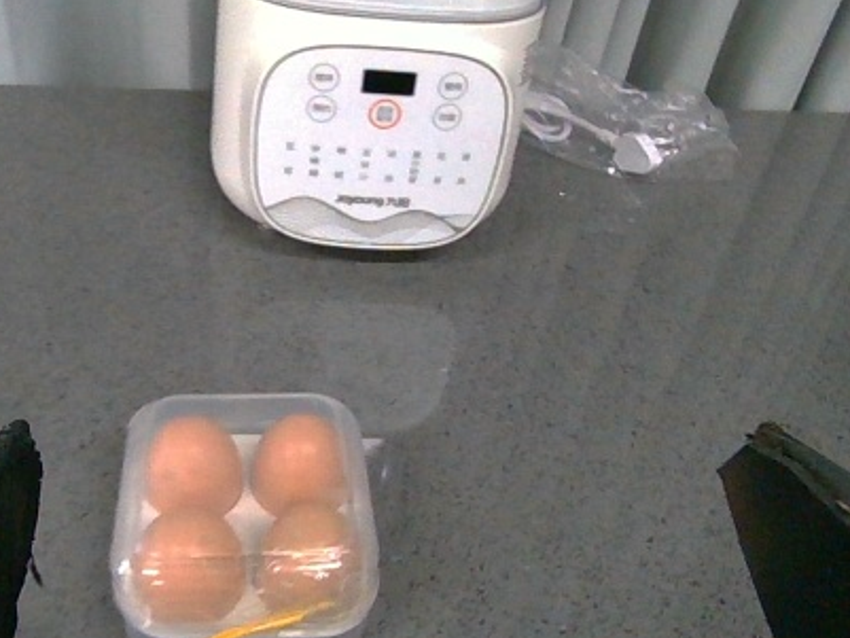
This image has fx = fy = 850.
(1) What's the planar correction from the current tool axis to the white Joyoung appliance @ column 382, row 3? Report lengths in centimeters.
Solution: Right 3.4 centimeters, down 3.8 centimeters.
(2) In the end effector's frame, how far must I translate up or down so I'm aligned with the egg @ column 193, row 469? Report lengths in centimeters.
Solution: Down 17.3 centimeters.
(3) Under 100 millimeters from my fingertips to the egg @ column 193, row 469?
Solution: No.
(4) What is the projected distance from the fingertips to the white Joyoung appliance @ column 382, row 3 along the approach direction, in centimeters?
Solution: 42.2 centimeters.
